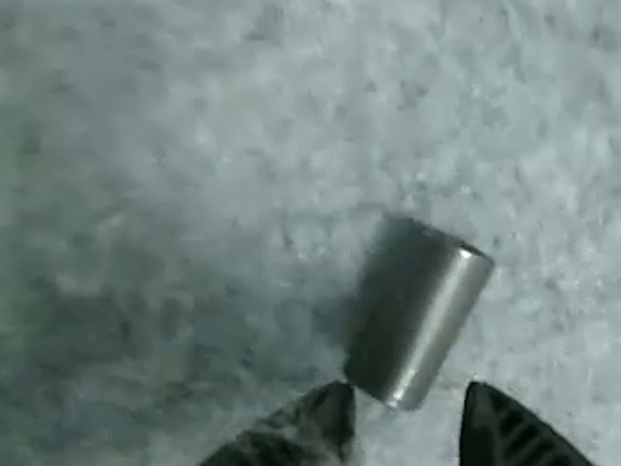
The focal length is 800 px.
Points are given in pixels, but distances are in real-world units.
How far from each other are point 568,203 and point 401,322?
1.66 inches

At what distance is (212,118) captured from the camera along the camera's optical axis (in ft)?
0.579

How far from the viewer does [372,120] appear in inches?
6.63

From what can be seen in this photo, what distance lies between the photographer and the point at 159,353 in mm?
177

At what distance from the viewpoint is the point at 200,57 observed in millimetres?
178

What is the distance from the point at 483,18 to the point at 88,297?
0.338 feet

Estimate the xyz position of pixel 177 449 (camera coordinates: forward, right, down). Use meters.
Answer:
(0.176, -0.028, 0.046)

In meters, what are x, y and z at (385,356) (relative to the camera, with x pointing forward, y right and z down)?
(0.153, 0.014, 0.024)

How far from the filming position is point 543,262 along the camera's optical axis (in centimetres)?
15.8

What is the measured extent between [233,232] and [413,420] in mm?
55

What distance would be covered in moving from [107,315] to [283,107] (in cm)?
5.9

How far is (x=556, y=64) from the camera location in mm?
160

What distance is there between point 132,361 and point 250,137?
54mm

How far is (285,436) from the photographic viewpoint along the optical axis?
4.45 inches

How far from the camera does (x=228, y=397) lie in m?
0.173

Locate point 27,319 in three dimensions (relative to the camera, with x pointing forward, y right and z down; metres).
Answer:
(0.184, -0.061, 0.019)

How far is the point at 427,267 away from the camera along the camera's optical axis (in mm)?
153

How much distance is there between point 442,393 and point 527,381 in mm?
18
